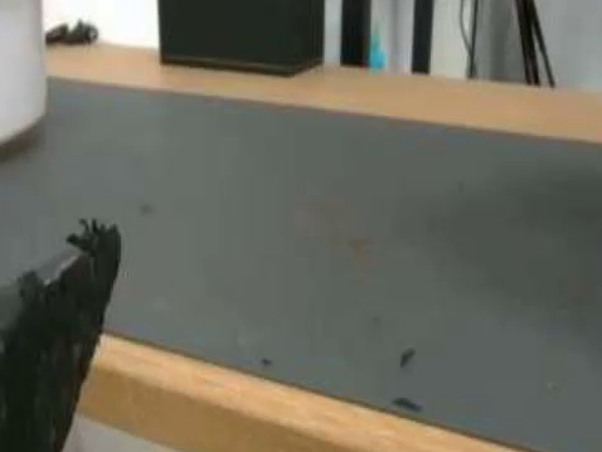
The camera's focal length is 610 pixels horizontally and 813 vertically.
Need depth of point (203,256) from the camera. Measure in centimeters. ~35.5 cm
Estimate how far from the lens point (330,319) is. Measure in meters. ~0.294 m
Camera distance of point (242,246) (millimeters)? ~364 mm
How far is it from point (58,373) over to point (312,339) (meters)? ~0.184 m
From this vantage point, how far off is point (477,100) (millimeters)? ~711 mm
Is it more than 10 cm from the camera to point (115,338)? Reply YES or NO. YES
